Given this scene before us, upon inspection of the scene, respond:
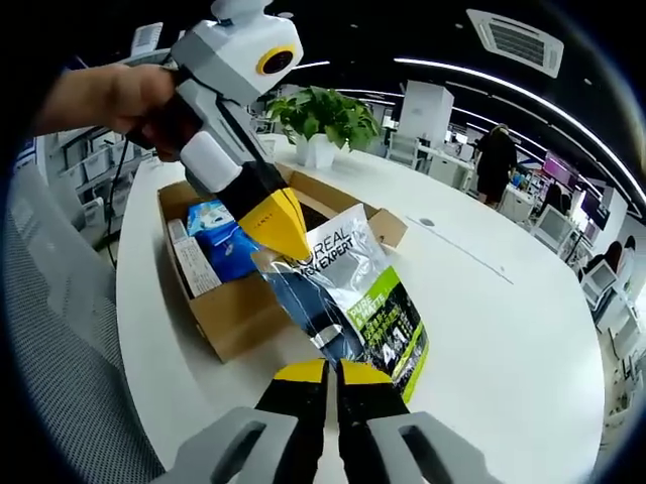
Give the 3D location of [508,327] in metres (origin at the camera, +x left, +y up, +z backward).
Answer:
(-0.276, -0.107, -0.236)

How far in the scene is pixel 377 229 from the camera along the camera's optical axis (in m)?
0.23

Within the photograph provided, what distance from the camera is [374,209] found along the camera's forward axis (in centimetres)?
35.1

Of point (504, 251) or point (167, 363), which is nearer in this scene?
point (167, 363)

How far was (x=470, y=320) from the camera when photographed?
0.24 metres

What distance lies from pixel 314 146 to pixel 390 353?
0.68m

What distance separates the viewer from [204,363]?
0.16m

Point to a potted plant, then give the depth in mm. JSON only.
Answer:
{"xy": [324, 113], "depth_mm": 547}

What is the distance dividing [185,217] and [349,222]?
32.8cm

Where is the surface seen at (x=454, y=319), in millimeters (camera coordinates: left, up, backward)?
(-166, -81, -246)

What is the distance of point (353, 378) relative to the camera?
8.4 centimetres

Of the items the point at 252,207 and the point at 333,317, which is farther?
the point at 333,317

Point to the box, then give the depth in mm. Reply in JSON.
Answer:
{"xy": [237, 308], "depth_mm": 146}

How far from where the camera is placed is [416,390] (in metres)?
0.17

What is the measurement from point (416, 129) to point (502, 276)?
215.31 inches

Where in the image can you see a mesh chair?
(61, 363)

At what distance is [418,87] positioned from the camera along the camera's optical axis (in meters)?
3.72

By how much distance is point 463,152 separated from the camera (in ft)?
13.36

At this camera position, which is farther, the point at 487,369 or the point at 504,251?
the point at 504,251

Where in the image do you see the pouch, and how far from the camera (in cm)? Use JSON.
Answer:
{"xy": [358, 298], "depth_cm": 14.9}

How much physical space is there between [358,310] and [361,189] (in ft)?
1.64
